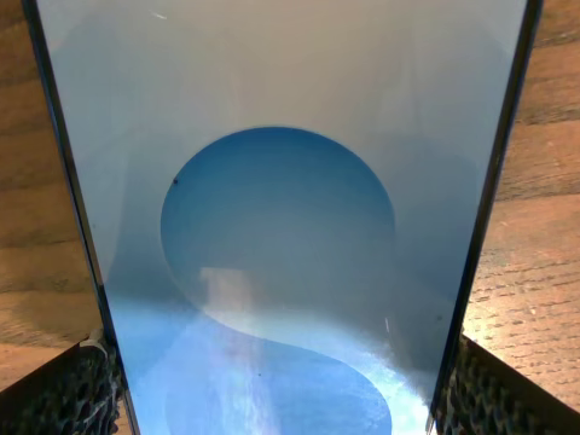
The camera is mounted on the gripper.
For this image, is pixel <92, 376> less than 100 mm away from the camera? Answer in JSON.
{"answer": true}
the depth at pixel <121, 376>? I need it in mm. Answer in JSON.
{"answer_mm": 92}
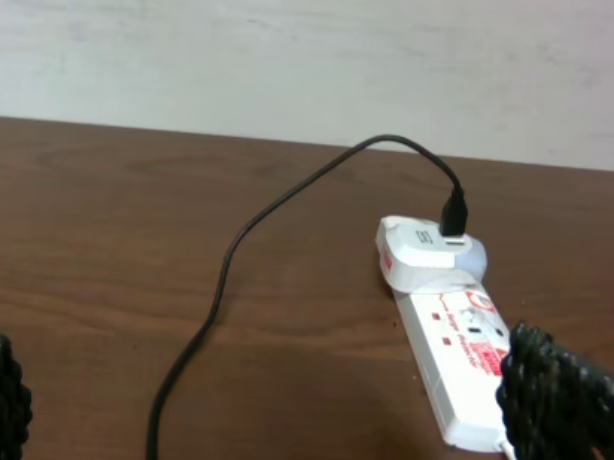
For this image, is pixel <382, 81> less than 800 mm away from the camera? Answer in JSON.
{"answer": true}
the depth at pixel <607, 352>? I need it in mm. Answer in JSON.
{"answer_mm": 363}
